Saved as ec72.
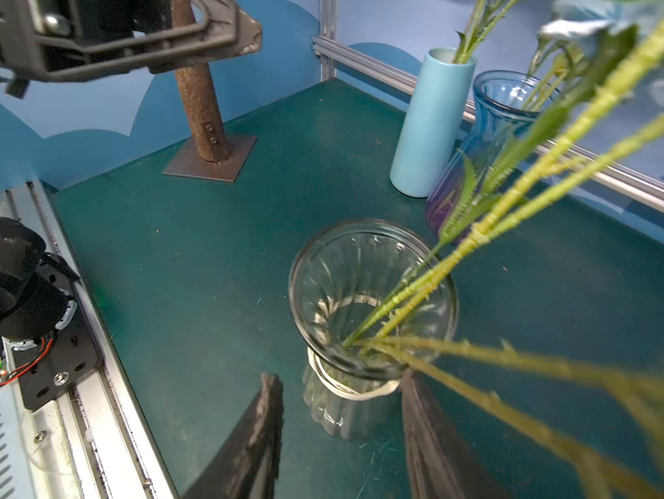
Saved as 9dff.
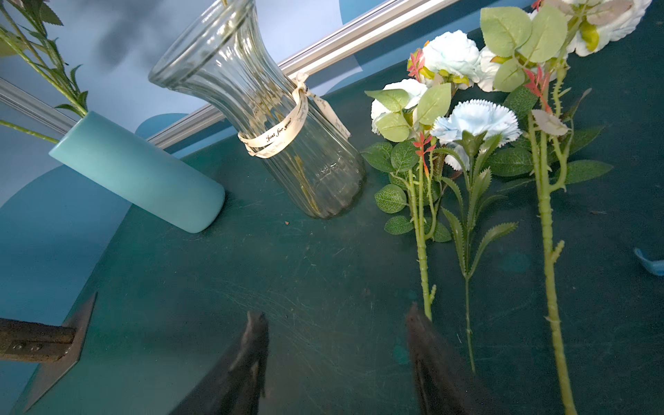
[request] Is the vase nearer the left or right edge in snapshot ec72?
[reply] Right.
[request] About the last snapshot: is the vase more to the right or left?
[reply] Left.
